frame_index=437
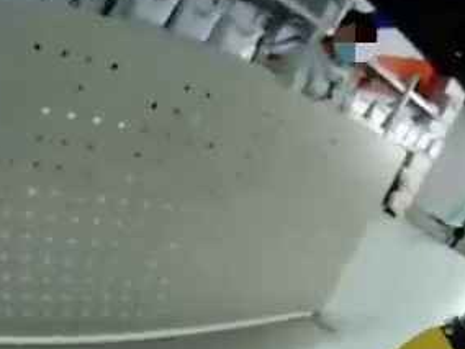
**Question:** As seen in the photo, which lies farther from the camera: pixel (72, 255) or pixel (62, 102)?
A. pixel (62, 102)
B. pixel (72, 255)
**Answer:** B

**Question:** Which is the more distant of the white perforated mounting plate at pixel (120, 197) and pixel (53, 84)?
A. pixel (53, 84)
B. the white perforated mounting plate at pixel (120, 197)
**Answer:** B

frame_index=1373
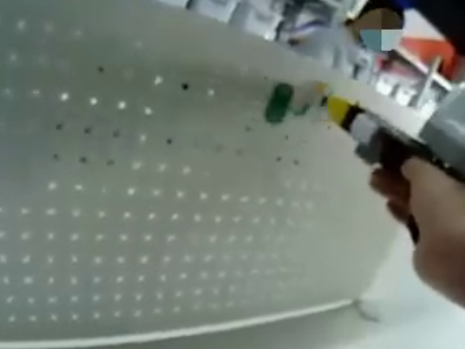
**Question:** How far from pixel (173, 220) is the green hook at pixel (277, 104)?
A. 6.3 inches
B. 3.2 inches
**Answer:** A

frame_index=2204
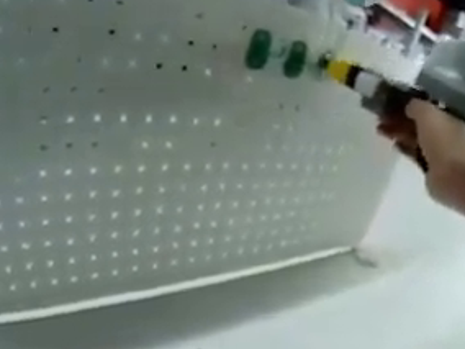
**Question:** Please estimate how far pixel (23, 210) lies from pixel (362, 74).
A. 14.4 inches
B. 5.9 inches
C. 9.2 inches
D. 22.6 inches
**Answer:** A

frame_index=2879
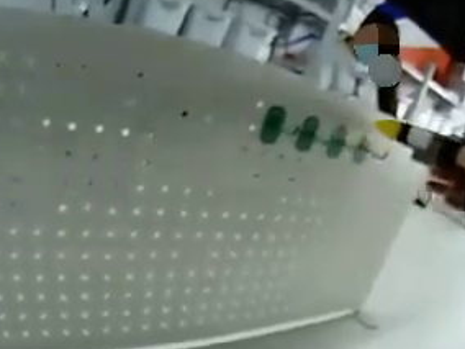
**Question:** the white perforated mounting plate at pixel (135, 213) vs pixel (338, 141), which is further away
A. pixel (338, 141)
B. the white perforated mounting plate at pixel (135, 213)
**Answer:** A

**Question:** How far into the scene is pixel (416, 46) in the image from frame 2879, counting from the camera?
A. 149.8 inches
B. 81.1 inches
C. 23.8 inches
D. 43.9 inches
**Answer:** A

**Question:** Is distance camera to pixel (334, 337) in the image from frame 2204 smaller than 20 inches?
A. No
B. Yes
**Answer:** B

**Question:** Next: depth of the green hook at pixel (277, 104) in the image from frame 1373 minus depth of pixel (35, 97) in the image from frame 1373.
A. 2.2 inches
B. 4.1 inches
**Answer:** B

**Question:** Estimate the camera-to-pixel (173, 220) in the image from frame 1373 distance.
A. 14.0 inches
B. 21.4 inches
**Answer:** A

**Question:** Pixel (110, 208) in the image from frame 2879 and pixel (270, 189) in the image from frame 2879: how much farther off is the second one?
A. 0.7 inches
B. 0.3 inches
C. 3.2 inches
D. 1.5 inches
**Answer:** C

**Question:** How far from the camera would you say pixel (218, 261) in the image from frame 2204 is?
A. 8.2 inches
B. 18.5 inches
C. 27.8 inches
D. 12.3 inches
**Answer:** B

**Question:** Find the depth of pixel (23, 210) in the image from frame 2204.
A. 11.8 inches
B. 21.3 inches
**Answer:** A

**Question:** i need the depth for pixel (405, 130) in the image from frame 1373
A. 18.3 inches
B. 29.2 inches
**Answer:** A

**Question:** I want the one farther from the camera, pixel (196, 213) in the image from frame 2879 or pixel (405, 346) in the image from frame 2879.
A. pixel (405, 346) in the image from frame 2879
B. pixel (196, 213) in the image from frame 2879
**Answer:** A

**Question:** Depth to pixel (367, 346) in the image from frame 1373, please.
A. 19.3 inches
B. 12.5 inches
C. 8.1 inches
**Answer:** A

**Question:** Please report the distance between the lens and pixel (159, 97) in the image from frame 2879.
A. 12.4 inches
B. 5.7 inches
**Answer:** A

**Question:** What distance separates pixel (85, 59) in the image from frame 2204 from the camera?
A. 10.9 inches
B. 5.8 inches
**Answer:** A

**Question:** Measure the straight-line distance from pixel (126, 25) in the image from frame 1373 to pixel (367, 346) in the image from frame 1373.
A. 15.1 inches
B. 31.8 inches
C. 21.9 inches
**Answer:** C

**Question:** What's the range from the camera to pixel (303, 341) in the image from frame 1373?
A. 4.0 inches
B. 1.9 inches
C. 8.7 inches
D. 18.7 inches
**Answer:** D

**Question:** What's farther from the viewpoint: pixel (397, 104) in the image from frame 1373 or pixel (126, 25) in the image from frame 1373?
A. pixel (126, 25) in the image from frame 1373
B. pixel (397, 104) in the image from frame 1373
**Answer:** B

